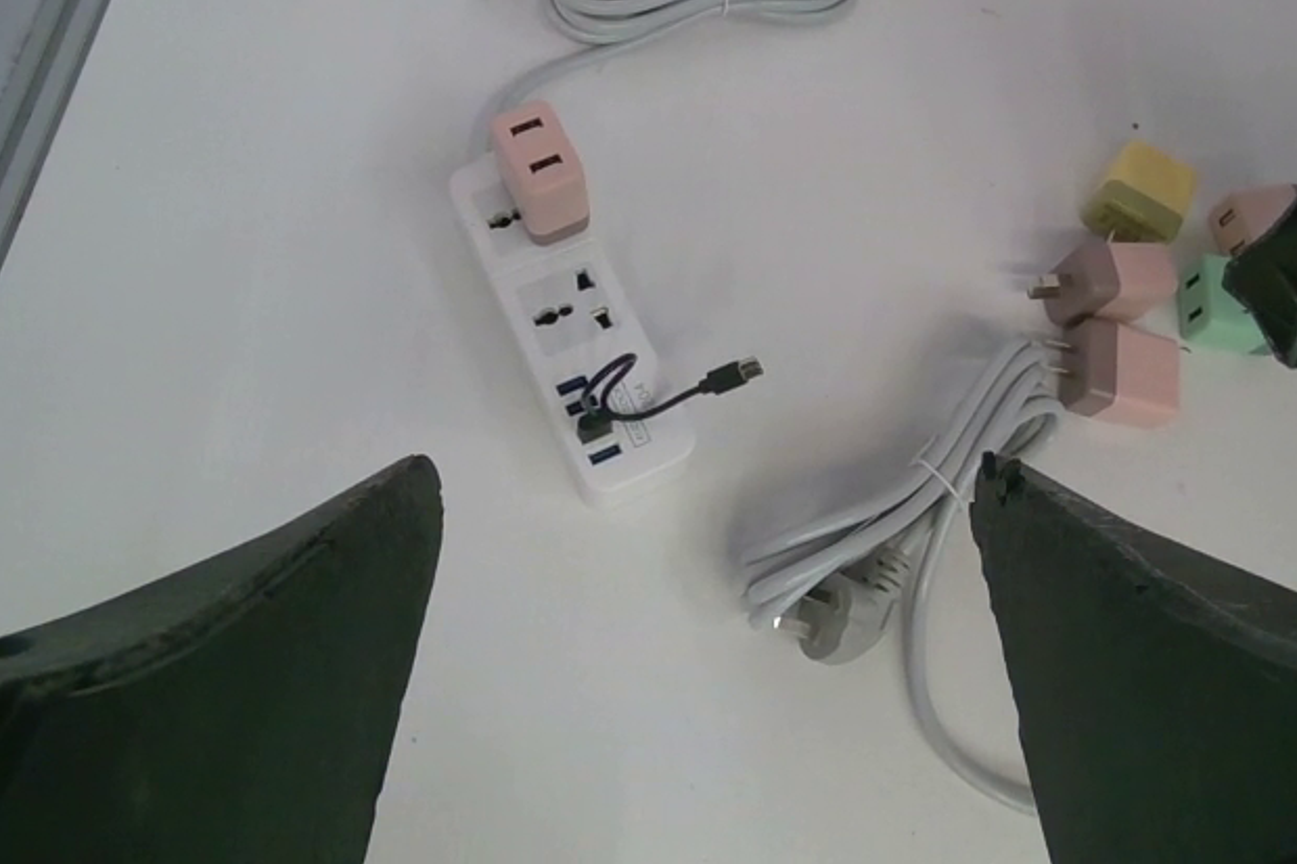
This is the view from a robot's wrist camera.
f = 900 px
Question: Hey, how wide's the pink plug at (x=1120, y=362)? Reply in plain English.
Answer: To grasp the pink plug at (x=1120, y=362), the gripper must open about 5 cm.

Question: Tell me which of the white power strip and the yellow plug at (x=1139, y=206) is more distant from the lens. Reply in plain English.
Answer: Between the white power strip and the yellow plug at (x=1139, y=206), the object deeper in the scene is the yellow plug.

